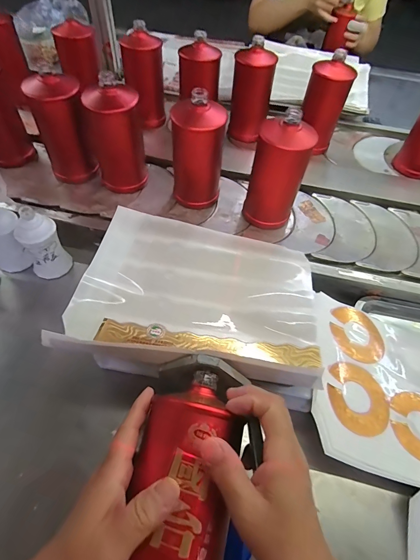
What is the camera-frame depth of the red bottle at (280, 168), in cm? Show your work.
Edges: (298, 109), (256, 227)
Physical span across the view ≈ 21.0 cm
Apparent span = √((298 − 256)² + (227 − 109)²) = 125 px
Focal length ≈ 310 px
Distance from the camera = focal length × physical span / apparent span = 310 × 21.0 / 125 = 52.1 cm
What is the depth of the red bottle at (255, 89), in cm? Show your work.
Edges: (259, 35), (239, 142)
Physical span across the view ≈ 24.4 cm
Apparent span = √((259 − 239)² + (142 − 35)²) = 109 px
Distance from the camera = focal length × physical span / apparent span = 310 × 24.4 / 109 = 69.4 cm
